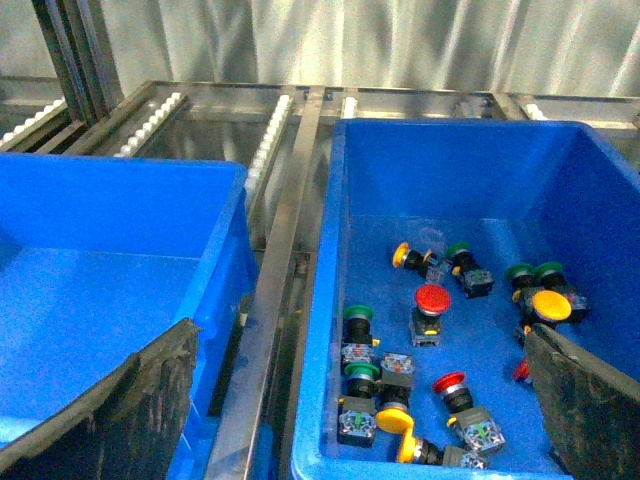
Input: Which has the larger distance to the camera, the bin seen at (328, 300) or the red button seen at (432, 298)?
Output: The red button
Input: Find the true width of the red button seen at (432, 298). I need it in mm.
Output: Approximately 42 millimeters
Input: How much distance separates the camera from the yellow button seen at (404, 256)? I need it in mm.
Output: Approximately 592 millimeters
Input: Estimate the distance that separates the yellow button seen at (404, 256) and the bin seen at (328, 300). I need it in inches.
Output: Approximately 11 inches
